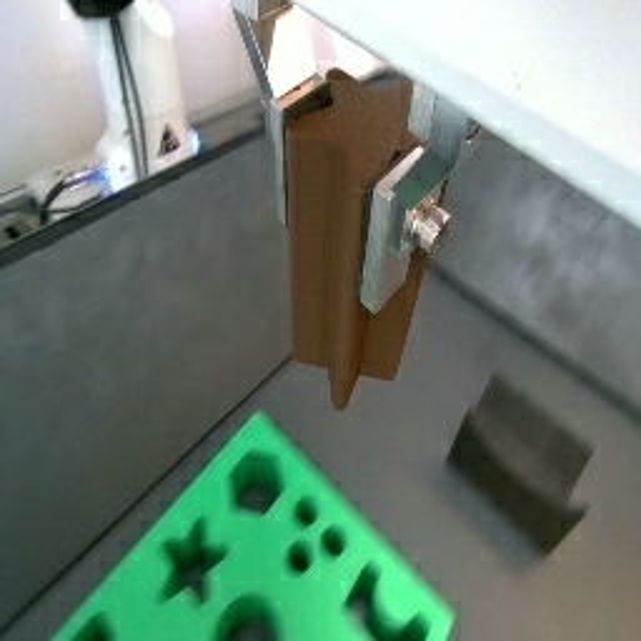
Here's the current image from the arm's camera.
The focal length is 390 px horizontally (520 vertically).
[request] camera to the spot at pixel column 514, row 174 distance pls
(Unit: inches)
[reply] roughly 23.7in
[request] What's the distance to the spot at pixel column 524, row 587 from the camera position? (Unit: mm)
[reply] roughly 382mm
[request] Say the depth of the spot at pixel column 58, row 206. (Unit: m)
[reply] roughly 0.650m
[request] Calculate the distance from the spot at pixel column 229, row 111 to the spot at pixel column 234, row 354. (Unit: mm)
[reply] roughly 698mm
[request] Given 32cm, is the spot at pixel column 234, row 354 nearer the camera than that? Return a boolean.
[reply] false
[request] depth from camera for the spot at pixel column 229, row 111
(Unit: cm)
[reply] roughly 100.3cm
